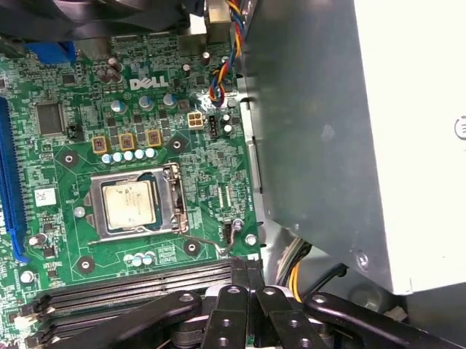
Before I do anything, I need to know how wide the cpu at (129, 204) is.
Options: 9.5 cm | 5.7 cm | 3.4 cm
3.4 cm

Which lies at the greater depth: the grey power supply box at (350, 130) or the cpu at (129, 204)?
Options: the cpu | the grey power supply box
the cpu

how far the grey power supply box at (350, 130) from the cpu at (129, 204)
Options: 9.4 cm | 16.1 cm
16.1 cm

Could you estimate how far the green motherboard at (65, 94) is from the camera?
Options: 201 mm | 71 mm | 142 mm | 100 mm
201 mm

